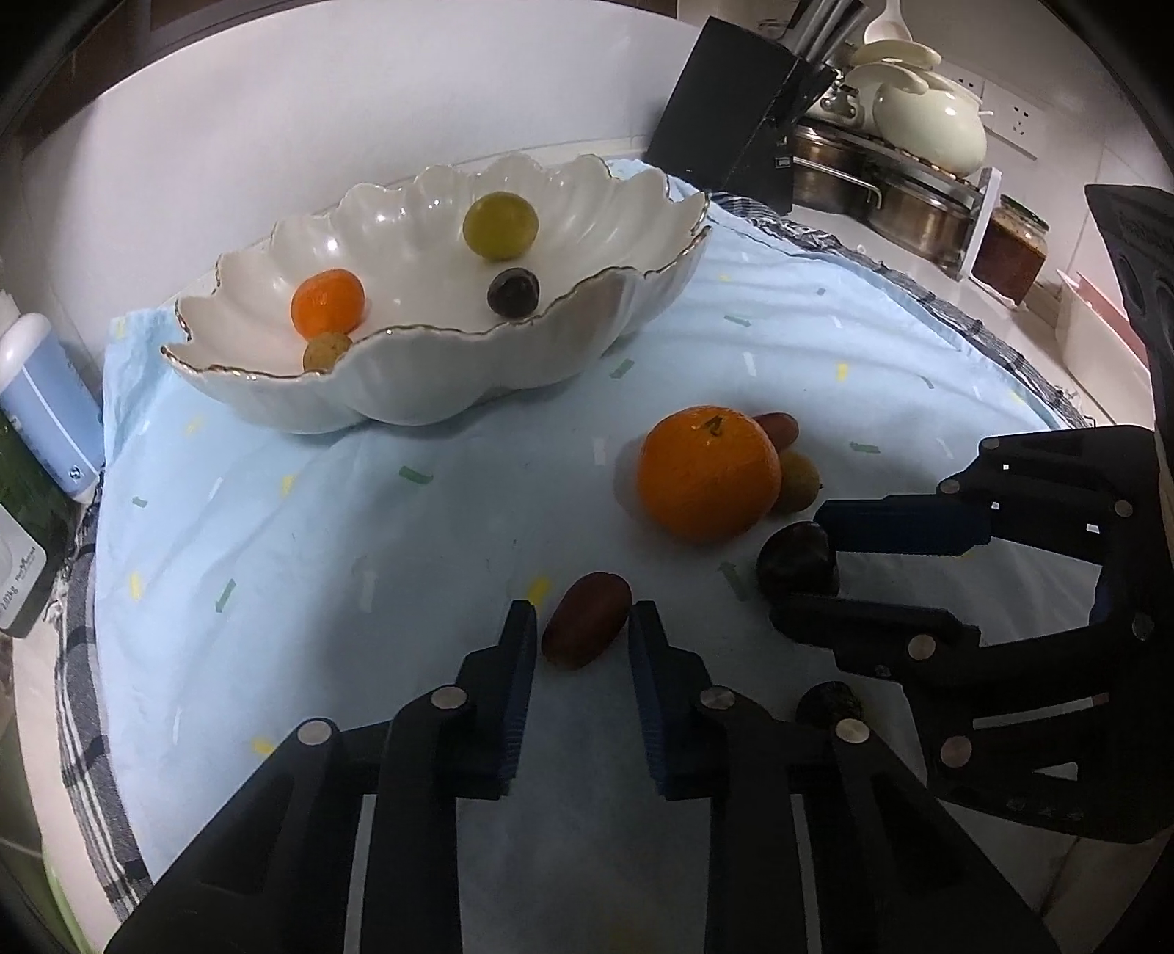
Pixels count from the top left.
(1) To approach the red date from the side away from the dark chestnut-like fruit at x=798, y=560, do I come in from the right or left, in the camera view? Format: JSON
Solution: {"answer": "left"}
(2) Someone told to hand over the right one of the dark chestnut-like fruit at x=798, y=560 and the red date, as seen in this photo, gives the dark chestnut-like fruit at x=798, y=560. Was that wrong? Format: JSON
Solution: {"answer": "no"}
(3) A robot reported the black knife block at x=723, y=144 as the less distant object compared with the dark chestnut-like fruit at x=798, y=560. Was that report accurate? Format: JSON
Solution: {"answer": "no"}
